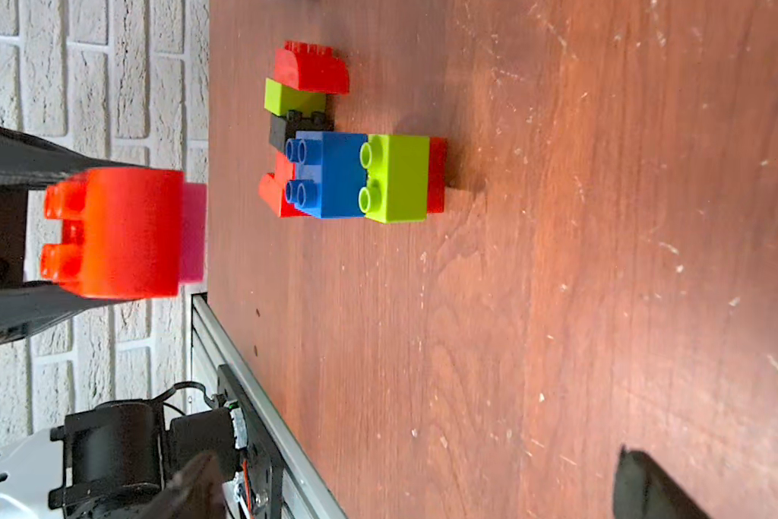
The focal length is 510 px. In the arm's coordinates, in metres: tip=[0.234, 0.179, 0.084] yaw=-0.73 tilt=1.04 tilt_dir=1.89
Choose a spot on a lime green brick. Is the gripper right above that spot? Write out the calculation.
Lime green brick: at (395, 154)
Spot straight below the gripper: (669, 390)
Error right in the image ≈ -0.088 m
Error up in the image ≈ 0.062 m
Image right, in the arm's axes = (cos(yaw), sin(yaw)) = (cos(-0.73), sin(-0.73)) = (0.745, -0.667)
Image up, in the arm's axes = (-sin(yaw), cos(yaw)) = (0.667, 0.745)
Move = error right * image right + error up * image up = -0.088 * (0.745, -0.667) + 0.062 * (0.667, 0.745) = (-0.024, 0.105) m
Goal = tip + move = (0.234, 0.179) + (-0.024, 0.105) = (0.210, 0.284) m
Distance to move = sqrt((-0.024)^2 + 0.105^2) = 0.108 m
Lined up (within 0.02 m)? 0.108 >= 0.02, so no
